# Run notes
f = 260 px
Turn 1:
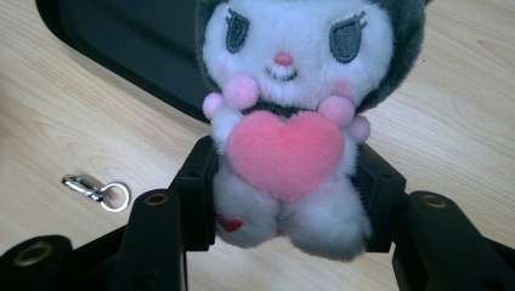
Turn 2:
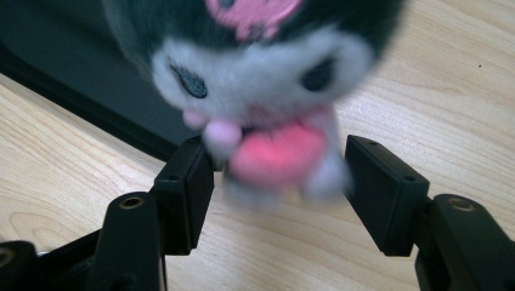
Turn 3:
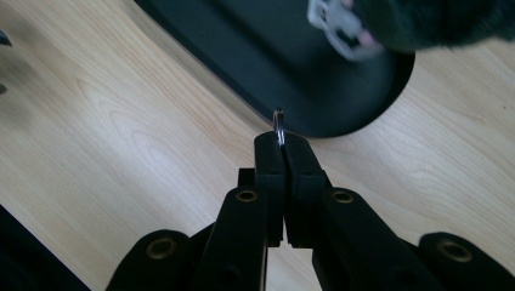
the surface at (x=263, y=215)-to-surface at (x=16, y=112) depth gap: 19.1 cm.
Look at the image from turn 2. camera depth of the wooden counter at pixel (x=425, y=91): 18.1 cm.
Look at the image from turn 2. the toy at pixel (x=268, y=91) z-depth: 7.7 cm.
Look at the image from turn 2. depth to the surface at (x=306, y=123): 8.5 cm.
